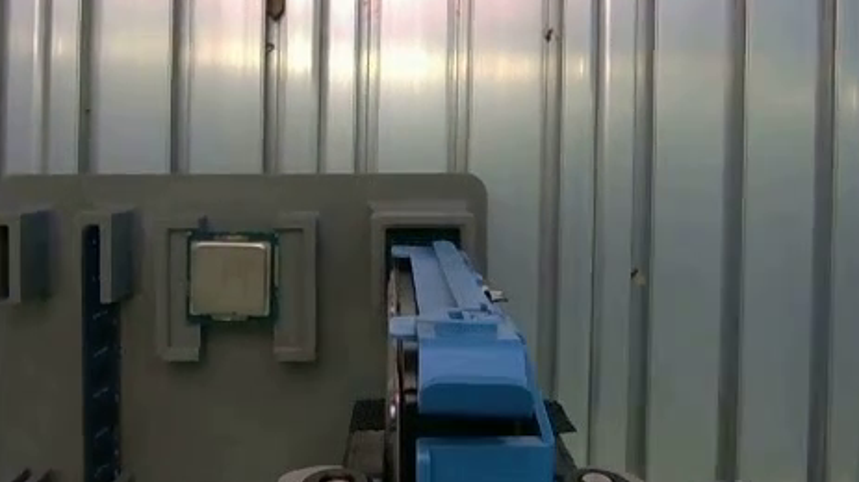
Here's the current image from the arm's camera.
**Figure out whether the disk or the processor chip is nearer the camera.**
disk

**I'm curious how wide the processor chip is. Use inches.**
1.3

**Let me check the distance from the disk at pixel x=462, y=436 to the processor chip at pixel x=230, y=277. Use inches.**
7.8

